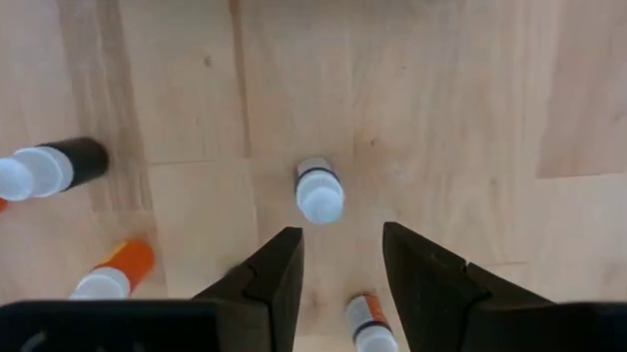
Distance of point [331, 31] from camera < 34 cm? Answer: yes
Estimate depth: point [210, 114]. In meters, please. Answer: 0.139
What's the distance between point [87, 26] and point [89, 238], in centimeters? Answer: 9.2
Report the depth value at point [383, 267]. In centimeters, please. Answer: 16.4
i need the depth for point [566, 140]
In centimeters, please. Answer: 15.6
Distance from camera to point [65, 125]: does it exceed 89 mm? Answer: yes
